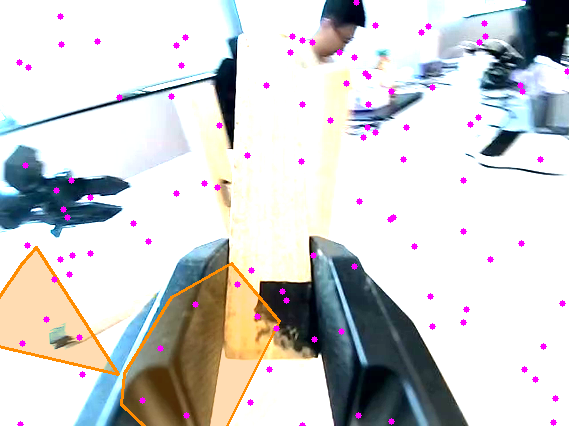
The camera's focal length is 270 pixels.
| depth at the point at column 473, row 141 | 0.490 m |
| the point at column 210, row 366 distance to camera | 0.066 m |
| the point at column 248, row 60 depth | 0.121 m |
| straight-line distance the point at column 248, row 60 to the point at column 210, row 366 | 0.122 m |
